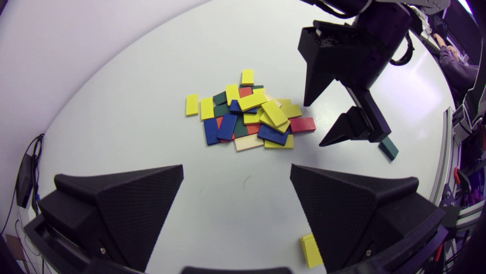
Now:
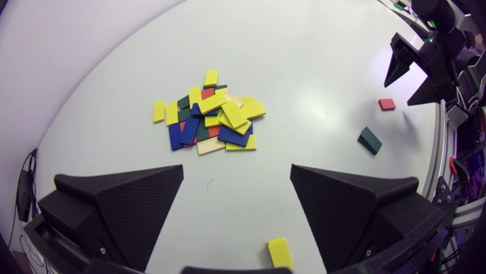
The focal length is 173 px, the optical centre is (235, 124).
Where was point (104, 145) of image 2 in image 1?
[127, 136]
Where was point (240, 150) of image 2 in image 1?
[278, 149]
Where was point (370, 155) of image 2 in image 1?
[388, 161]
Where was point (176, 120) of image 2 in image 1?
[212, 115]
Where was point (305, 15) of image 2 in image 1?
hidden
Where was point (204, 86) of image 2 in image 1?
[241, 85]
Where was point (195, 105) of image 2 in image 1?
[234, 101]
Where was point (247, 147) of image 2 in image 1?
[286, 145]
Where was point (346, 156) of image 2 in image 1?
[369, 160]
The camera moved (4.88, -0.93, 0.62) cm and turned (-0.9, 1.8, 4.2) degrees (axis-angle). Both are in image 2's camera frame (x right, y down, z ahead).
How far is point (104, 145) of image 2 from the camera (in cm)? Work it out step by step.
In image 1: (127, 136)
Lens distortion: too large to triangulate
Depth ≈ 27.5 cm
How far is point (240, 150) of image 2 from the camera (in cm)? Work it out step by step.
In image 1: (278, 149)
Lens distortion: small
Without the rotation = (278, 149) rotated by (0.9, -1.8, -4.2) degrees = (274, 143)
Disparity in x = 274 - 240 = 34 px
Pixels from centre = 274 - 235 = 39 px
Depth = (focal length * move right - pixels from centre * move ahead) / disparity = (173 * 4.88 - 39 * 0.62) / 34 = (844.24 - 24.18) / 34 = 820.06 / 34 = 24.1 cm
